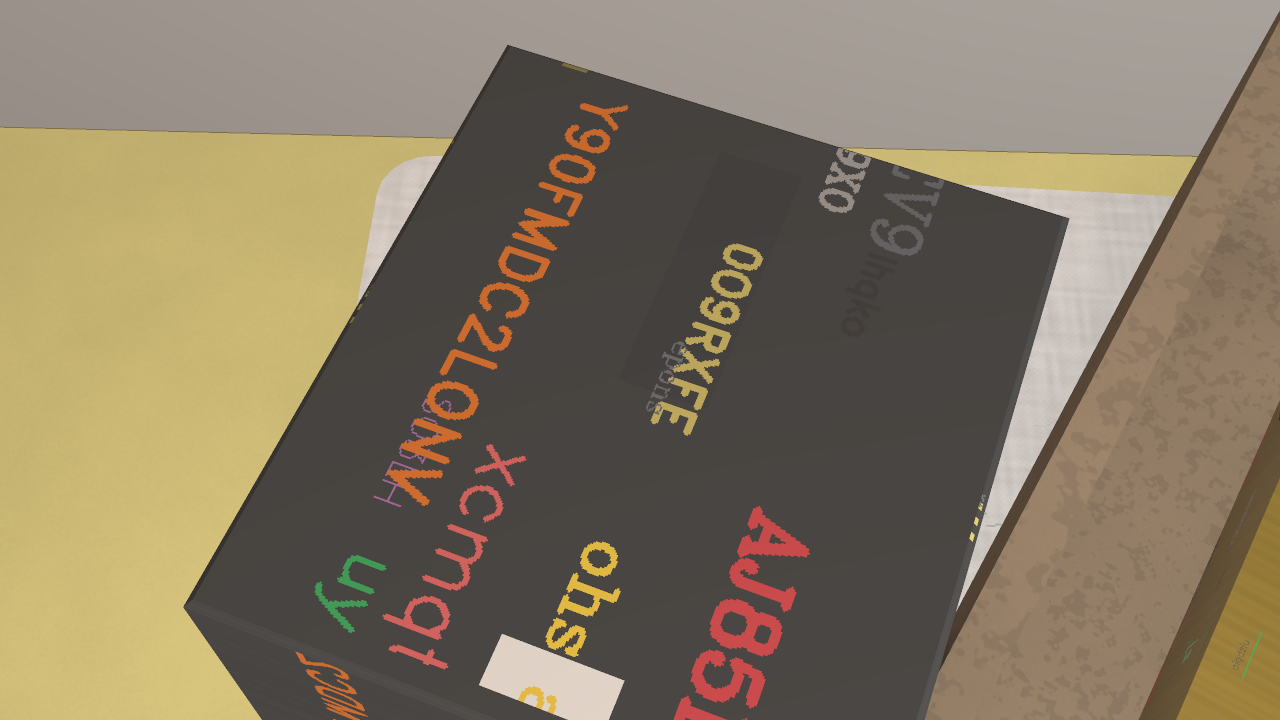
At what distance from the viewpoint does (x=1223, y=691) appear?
0.309m

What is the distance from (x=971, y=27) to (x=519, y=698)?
63.1 centimetres

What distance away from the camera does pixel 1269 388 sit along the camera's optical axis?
1.283ft

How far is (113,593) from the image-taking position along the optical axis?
0.359 m

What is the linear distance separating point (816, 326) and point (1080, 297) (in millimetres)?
272

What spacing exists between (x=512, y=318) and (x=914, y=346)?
0.043 m

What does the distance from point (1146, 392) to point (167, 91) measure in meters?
0.553

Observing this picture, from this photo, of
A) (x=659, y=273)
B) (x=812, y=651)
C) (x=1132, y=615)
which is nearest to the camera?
(x=812, y=651)

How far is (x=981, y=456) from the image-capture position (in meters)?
0.150

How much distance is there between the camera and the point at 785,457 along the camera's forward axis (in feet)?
0.490

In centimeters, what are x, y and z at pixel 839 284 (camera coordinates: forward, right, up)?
(16.0, 2.2, 0.8)

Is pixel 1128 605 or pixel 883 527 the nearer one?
pixel 883 527

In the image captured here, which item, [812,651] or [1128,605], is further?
[1128,605]

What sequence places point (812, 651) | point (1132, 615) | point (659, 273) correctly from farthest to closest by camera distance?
point (1132, 615) > point (659, 273) > point (812, 651)

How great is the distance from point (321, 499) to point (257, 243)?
28.1 centimetres

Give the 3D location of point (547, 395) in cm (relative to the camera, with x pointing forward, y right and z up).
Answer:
(15.2, -1.0, -0.4)

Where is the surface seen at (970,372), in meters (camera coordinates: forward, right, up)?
(0.155, 0.035, -0.001)

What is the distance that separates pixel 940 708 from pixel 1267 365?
216 millimetres

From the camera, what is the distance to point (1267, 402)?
38.9 cm

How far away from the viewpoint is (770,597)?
0.142 m

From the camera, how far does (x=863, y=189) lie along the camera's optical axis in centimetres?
16.7

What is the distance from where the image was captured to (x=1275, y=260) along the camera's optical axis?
1.353 feet
